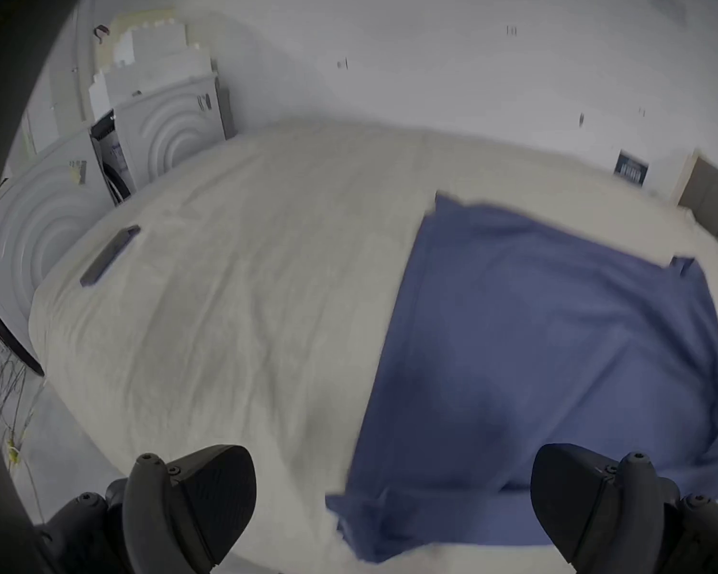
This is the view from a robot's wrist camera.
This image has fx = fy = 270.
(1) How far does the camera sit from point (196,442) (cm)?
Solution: 17.6 cm
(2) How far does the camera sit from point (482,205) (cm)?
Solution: 39.8 cm
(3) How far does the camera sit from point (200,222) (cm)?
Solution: 42.3 cm
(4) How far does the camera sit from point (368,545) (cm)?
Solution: 12.0 cm
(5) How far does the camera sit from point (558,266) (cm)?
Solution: 29.6 cm
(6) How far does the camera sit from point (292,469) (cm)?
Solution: 16.2 cm
